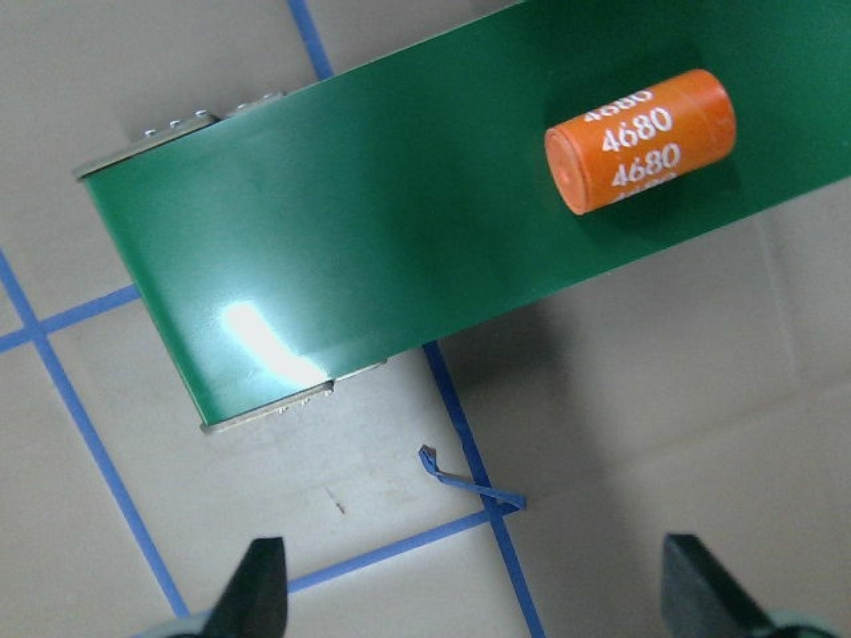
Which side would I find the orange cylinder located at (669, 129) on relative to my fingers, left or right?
With the gripper as reference, the orange cylinder located at (669, 129) sits to the right.

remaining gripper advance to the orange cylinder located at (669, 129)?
To be level with the orange cylinder located at (669, 129), the gripper must still advance 147 mm.

